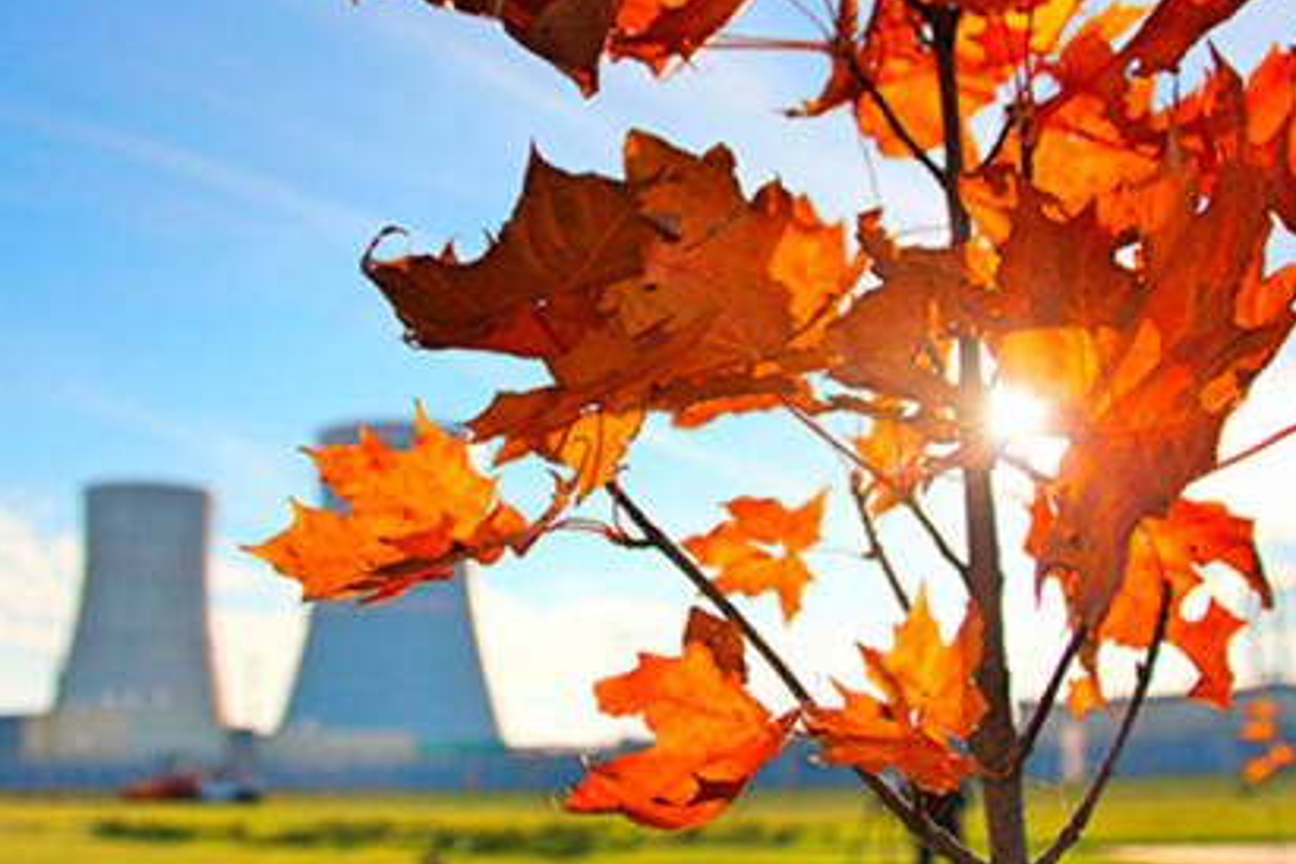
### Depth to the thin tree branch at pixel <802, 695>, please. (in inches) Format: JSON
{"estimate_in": 25.1}

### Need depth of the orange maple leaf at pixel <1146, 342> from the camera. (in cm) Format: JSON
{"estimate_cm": 58.6}

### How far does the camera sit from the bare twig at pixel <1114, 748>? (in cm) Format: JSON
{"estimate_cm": 64.6}

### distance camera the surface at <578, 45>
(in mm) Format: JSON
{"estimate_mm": 611}

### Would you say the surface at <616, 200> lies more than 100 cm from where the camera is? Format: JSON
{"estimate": false}

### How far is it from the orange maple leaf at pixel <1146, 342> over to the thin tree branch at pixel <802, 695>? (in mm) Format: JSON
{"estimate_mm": 184}

